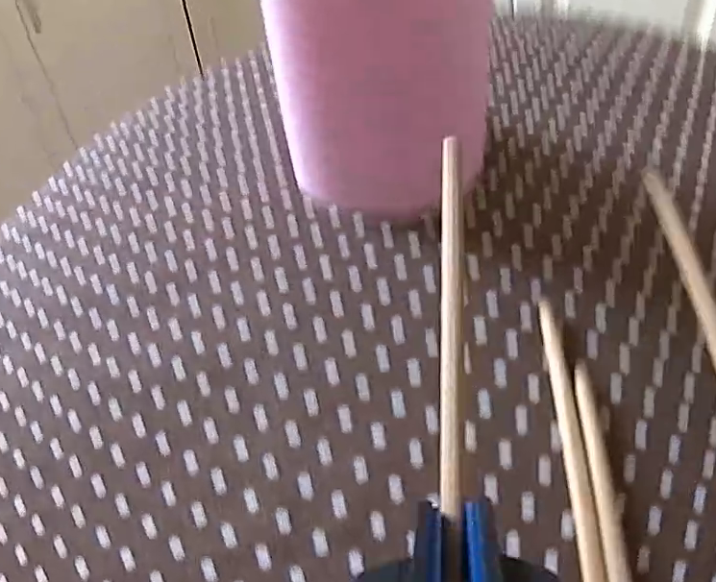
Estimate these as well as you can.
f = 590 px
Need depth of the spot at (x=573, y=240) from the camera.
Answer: Maybe 8.5 in.
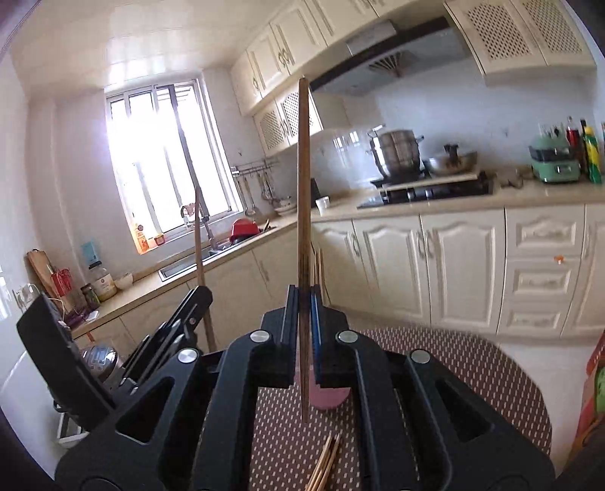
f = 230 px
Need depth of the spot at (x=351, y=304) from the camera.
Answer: Maybe 63.5 in.
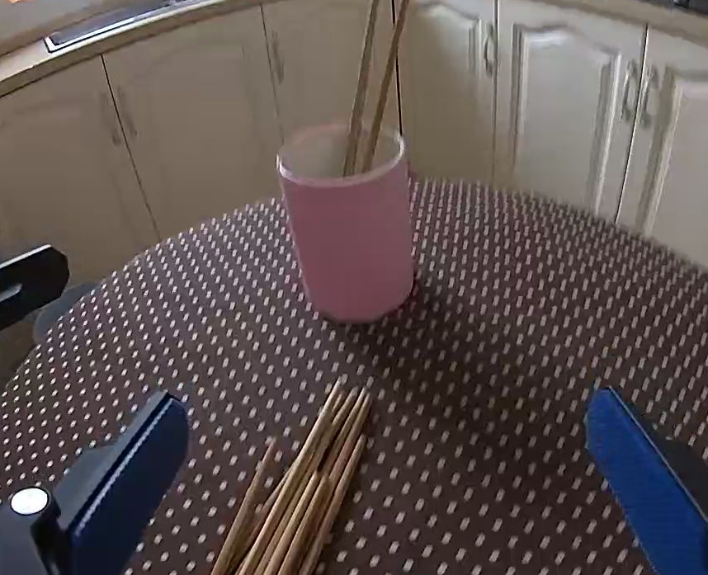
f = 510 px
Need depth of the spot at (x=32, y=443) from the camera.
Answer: Maybe 11.7 in.
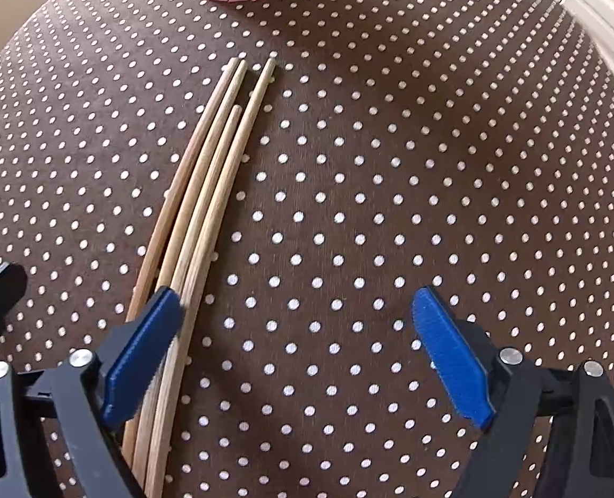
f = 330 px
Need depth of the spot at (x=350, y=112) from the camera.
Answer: Maybe 5.1 in.
